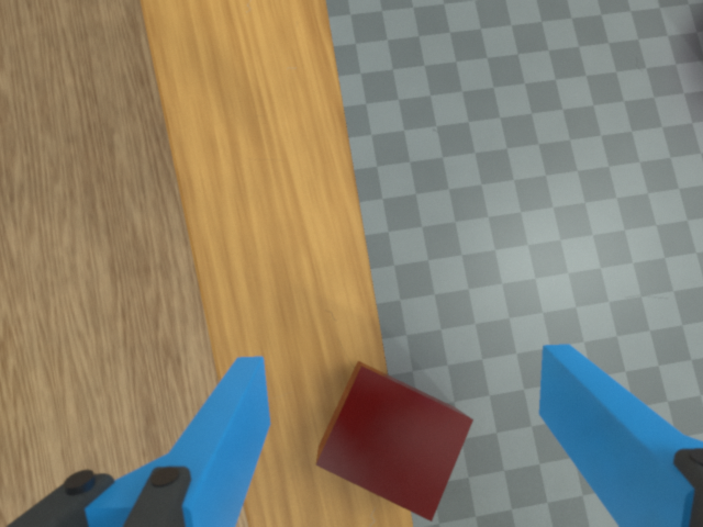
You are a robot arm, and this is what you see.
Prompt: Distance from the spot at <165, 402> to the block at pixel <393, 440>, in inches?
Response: 35.3 inches.

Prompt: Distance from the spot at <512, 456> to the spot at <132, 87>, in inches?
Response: 45.1 inches.

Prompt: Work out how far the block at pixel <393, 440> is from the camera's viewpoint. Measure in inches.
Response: 7.0 inches.

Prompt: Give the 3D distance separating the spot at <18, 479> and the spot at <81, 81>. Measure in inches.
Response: 35.2 inches.

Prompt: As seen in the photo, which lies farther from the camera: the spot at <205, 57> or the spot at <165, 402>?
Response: The spot at <165, 402>.

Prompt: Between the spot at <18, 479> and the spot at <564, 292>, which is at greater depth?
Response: The spot at <18, 479>.

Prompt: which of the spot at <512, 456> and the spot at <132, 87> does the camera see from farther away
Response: The spot at <132, 87>.

